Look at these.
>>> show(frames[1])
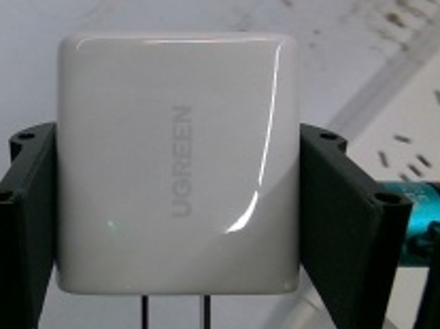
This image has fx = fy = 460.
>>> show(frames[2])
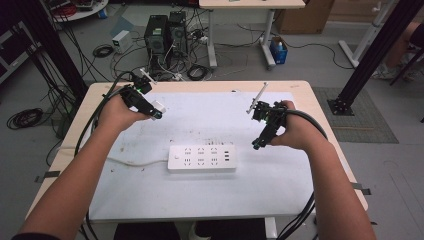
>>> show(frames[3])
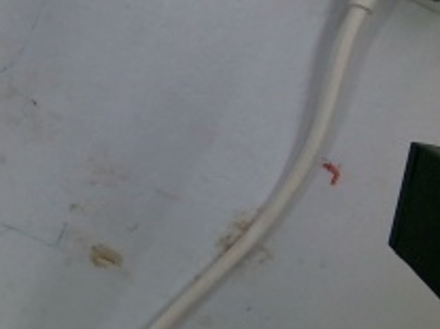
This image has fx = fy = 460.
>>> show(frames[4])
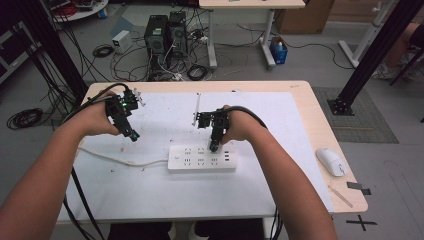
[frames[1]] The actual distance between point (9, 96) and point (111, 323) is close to 129 mm.
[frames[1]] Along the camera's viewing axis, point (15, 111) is 228 mm out.
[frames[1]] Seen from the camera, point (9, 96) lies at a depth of 228 mm.
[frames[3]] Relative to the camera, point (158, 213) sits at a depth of 217 mm.
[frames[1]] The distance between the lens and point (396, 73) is 272 mm.
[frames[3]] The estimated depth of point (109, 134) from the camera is 207 mm.
